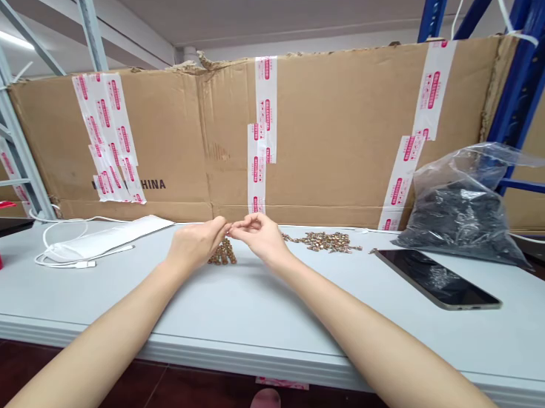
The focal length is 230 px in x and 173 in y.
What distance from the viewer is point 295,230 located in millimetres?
568

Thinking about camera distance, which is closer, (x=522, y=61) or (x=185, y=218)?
(x=522, y=61)

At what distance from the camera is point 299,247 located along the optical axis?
0.482 meters

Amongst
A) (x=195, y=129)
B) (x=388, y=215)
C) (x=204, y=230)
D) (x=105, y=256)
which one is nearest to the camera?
(x=204, y=230)

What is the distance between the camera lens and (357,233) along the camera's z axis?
553 millimetres

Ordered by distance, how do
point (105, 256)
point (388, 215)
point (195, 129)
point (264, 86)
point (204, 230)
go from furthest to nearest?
1. point (388, 215)
2. point (195, 129)
3. point (264, 86)
4. point (105, 256)
5. point (204, 230)

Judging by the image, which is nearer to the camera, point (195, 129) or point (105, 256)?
point (105, 256)

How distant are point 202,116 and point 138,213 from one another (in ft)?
1.300

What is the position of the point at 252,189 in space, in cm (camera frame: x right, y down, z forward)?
(-5.2, -4.8, 58.1)

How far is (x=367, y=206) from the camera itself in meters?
0.584

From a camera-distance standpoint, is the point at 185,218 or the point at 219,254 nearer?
the point at 219,254

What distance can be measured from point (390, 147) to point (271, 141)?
0.258m

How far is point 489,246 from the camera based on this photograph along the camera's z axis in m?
0.437

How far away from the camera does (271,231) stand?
1.072 feet

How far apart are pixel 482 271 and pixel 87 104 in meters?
0.908

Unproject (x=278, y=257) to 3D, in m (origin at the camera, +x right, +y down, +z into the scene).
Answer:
(0.006, 0.088, 0.291)

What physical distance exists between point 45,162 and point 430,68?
3.164 feet

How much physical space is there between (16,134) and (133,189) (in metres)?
0.346

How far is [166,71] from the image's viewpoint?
48.5cm

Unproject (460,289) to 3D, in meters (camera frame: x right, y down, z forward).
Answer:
(0.377, 0.230, 0.514)

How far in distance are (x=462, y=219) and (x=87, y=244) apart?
72.7cm

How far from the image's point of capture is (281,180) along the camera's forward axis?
569 millimetres

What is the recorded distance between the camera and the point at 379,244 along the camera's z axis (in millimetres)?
500
